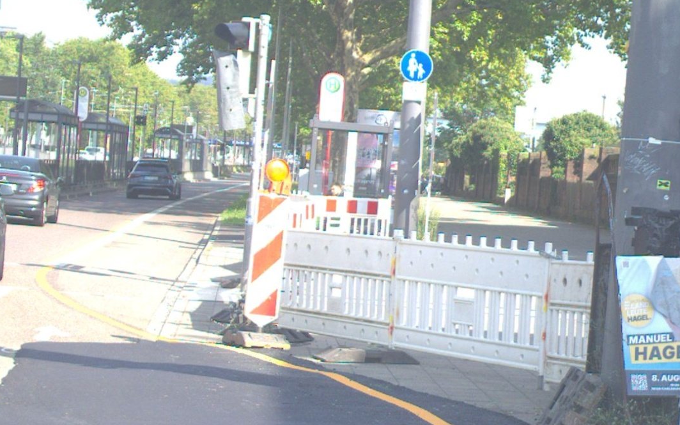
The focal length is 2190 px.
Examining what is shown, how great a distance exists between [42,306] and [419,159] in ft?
61.3

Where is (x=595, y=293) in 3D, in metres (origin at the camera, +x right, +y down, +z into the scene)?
(1.88, 0.59, 16.06)

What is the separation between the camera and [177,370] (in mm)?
16047

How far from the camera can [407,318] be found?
60.7ft

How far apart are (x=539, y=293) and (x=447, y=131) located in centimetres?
2258

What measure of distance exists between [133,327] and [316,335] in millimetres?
1833

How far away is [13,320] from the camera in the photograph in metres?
20.3

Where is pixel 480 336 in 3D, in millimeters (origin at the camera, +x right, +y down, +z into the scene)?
(1117, 979, 17365)

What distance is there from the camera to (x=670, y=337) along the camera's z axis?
12.6 metres

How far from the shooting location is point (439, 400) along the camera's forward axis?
14398 mm

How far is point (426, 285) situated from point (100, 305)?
565cm

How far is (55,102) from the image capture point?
76702mm

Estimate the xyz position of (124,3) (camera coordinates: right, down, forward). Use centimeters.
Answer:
(-574, -555, 5880)

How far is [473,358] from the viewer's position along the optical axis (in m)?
18.9

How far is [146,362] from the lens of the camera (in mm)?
16722

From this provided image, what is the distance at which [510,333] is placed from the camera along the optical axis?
17.1m

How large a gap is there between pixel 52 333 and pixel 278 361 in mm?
3065
